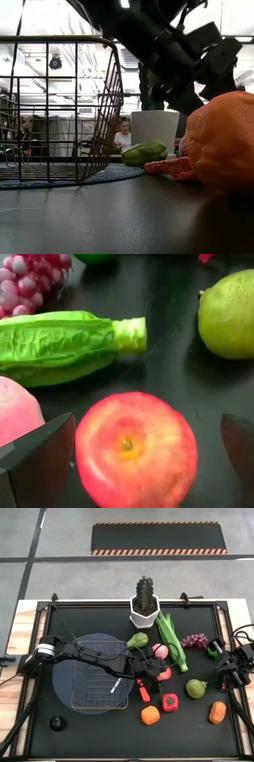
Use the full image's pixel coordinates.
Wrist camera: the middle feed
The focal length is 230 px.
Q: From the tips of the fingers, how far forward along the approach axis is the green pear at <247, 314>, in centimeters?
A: 8.1
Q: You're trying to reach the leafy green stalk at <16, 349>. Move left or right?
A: left
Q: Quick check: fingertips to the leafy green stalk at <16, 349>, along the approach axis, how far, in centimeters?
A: 8.2
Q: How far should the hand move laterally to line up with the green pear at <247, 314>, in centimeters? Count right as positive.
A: 7.8
